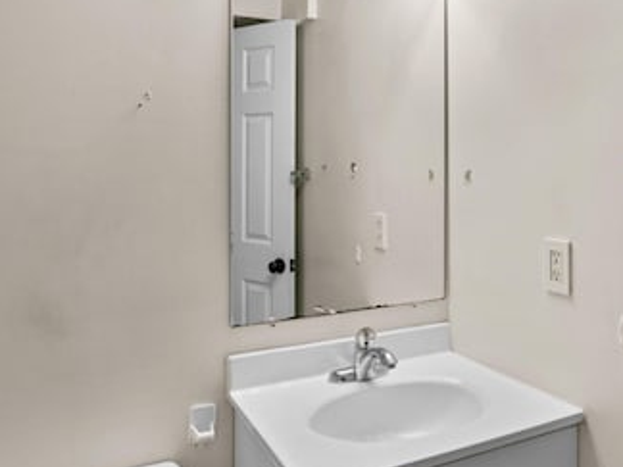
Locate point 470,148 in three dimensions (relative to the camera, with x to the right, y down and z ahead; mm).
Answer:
(450, -240, 1534)

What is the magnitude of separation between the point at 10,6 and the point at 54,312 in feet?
2.12

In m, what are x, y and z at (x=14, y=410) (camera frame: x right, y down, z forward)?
(-0.60, 0.36, 1.27)

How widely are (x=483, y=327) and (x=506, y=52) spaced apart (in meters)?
0.74

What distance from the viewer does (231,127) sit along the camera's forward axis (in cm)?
139

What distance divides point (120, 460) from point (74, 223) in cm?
54

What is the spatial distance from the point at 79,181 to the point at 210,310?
0.42 m

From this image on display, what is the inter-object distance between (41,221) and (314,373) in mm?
744

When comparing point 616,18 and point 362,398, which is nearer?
point 616,18

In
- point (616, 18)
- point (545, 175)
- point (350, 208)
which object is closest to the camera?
point (616, 18)

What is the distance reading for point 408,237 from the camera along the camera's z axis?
1.62 m

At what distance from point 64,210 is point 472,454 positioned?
3.21ft

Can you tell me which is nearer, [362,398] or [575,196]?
[575,196]

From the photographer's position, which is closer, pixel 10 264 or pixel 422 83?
pixel 10 264

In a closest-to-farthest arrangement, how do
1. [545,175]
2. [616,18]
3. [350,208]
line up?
[616,18], [545,175], [350,208]

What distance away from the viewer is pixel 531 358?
136 centimetres

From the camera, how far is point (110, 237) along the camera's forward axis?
1.32m

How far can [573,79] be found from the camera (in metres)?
1.17

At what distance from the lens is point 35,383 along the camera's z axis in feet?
4.22

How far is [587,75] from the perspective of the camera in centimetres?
114

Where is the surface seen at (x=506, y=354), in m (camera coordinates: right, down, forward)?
(0.51, 0.31, 1.45)

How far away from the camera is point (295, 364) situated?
58.7 inches

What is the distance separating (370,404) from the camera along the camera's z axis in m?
1.45
